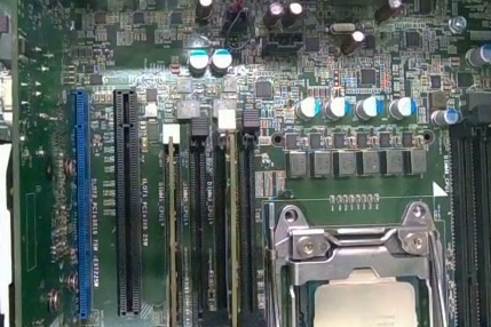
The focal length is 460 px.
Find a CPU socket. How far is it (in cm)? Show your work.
Position in the image: (365, 316)
Edge pixels: (268, 300), (445, 297)
Size in the image = √((445 - 268)² + (300 - 297)²) = 177 px
Real size ≈ 7.5 cm
Distance from the camera = focal length · real size / size in the image = 460 · 7.5 / 177 = 19.5 cm
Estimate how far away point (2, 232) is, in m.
0.117
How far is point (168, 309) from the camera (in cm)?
18.1
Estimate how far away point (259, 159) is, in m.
0.192
